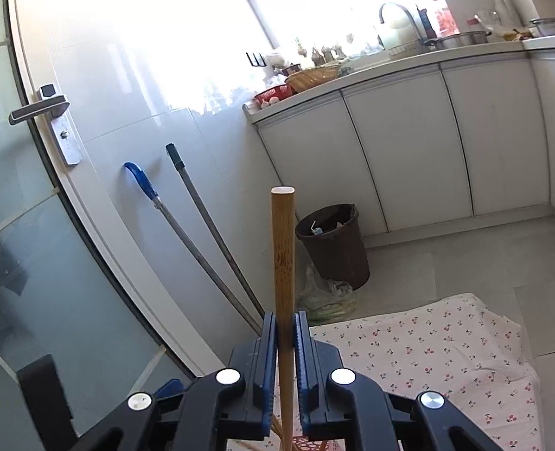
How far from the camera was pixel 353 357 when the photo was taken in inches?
20.19

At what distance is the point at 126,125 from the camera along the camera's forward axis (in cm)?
65.0

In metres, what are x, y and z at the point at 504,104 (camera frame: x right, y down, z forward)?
(0.842, -0.484, 0.753)

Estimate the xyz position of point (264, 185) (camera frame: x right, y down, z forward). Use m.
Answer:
(-0.056, -0.167, 1.180)

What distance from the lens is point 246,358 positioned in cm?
8.5

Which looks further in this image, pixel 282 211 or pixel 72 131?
pixel 72 131

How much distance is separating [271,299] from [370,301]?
0.377 metres

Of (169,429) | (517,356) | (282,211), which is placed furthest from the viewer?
(517,356)

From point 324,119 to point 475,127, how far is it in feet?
1.992

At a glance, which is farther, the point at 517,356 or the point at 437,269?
the point at 437,269

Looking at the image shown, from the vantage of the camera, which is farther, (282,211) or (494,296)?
(494,296)

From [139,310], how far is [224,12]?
149.8 cm

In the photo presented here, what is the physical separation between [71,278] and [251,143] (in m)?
0.927

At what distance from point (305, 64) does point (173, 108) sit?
1.019 meters

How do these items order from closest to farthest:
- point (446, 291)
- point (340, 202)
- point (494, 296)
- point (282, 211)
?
point (282, 211), point (494, 296), point (446, 291), point (340, 202)

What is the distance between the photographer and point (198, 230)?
81.3cm

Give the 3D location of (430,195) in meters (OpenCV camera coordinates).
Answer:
(0.630, -0.137, 1.061)

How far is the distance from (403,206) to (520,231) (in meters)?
0.566

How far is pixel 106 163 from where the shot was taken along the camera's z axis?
1.915 feet

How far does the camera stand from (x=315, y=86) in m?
1.022

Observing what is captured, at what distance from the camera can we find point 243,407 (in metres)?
0.064

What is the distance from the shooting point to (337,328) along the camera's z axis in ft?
2.005

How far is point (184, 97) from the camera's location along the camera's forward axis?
865mm
